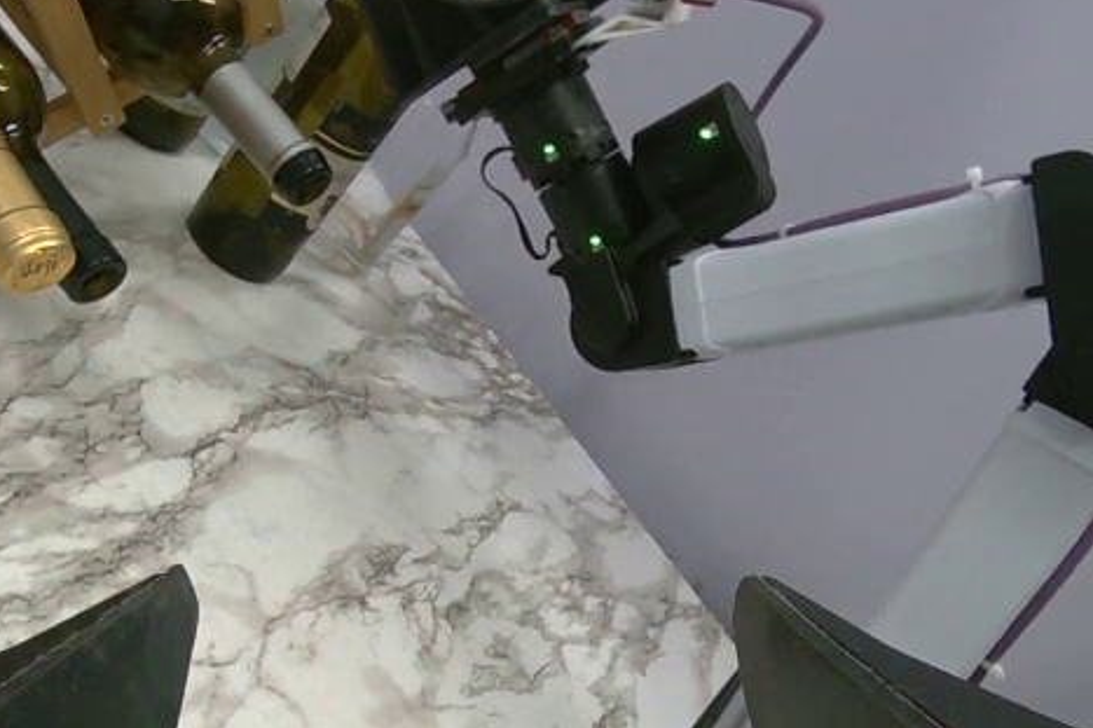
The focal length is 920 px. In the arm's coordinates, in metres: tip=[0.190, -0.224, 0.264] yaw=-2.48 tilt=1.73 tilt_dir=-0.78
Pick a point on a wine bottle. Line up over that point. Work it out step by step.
Wine bottle: pixel (160, 1)
Spot straight below the gripper: below the picture
Offset right in the picture ≈ -0.133 m
Offset up in the picture ≈ 0.370 m
Picture right, in the arm's axes = (cos(yaw), sin(yaw)) = (cos(-2.48), sin(-2.48)) = (-0.789, -0.614)
Picture up, in the arm's axes = (-sin(yaw), cos(yaw)) = (0.614, -0.789)
Move = offset right · picture right + offset up · picture up = -0.133 · (-0.789, -0.614) + 0.370 · (0.614, -0.789) = (0.332, -0.210) m
Target = tip + move = (0.190, -0.224) + (0.332, -0.210) = (0.522, -0.434) m
Length of the move = √(0.332² + (-0.210)²) = 0.393 m
Lined up before the move (within 0.02 m)? 0.393 ≥ 0.02, so no
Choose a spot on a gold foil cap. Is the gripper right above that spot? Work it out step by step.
Gold foil cap: pixel (19, 242)
Spot straight below the gripper: below the picture
Offset right in the picture ≈ -0.108 m
Offset up in the picture ≈ 0.183 m
Picture right, in the arm's axes = (cos(yaw), sin(yaw)) = (cos(-2.48), sin(-2.48)) = (-0.789, -0.614)
Picture up, in the arm's axes = (-sin(yaw), cos(yaw)) = (0.614, -0.789)
Move = offset right · picture right + offset up · picture up = -0.108 · (-0.789, -0.614) + 0.183 · (0.614, -0.789) = (0.198, -0.078) m
Target = tip + move = (0.190, -0.224) + (0.198, -0.078) = (0.388, -0.302) m
Length of the move = √(0.198² + (-0.078)²) = 0.213 m
Lined up (within 0.02 m)? 0.213 ≥ 0.02, so no
